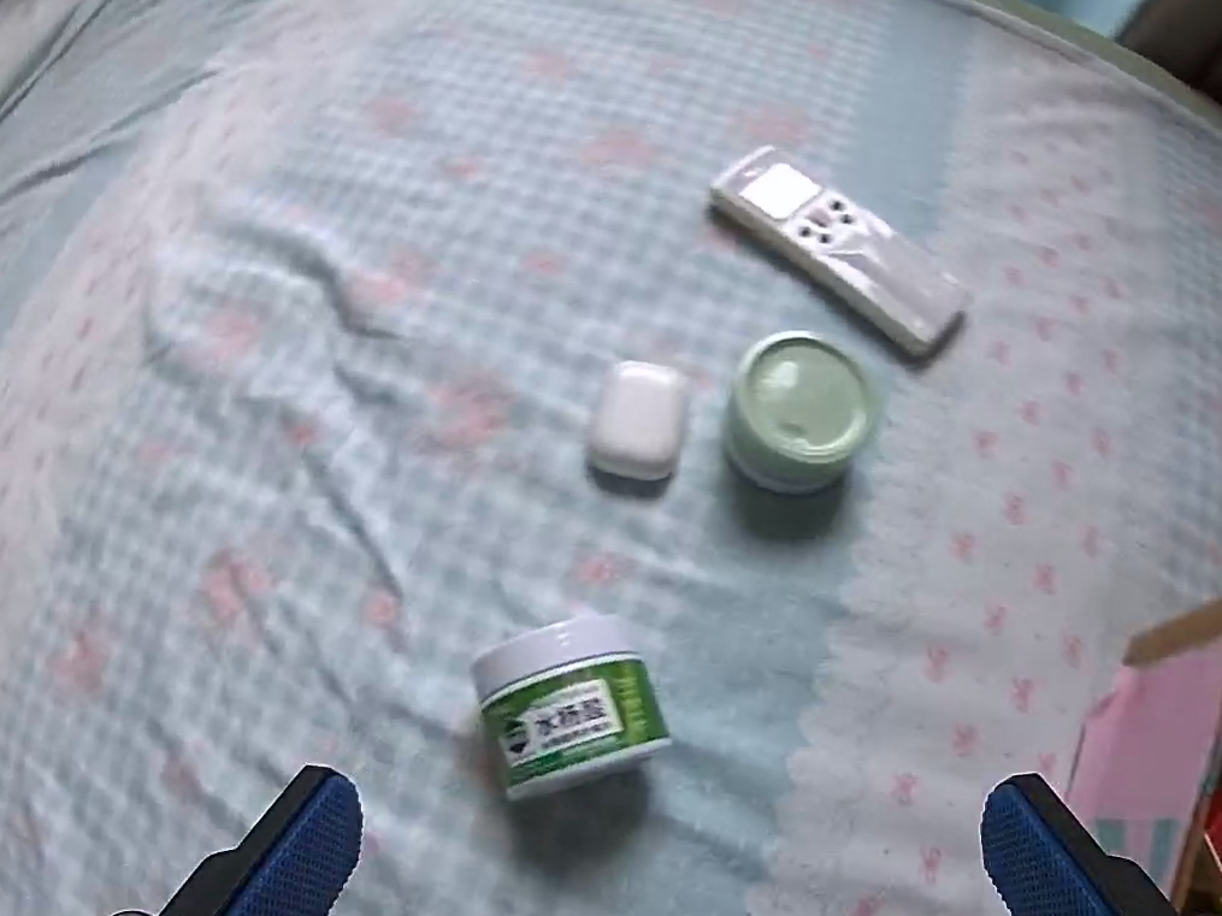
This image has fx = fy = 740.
The physical width of the white-lidded jar near [570, 705] comes out to 64 millimetres.
The real width of the round green lid is roughly 63 millimetres.
Looking at the white-lidded jar near [570, 705] and the round green lid, the one further back is the round green lid.
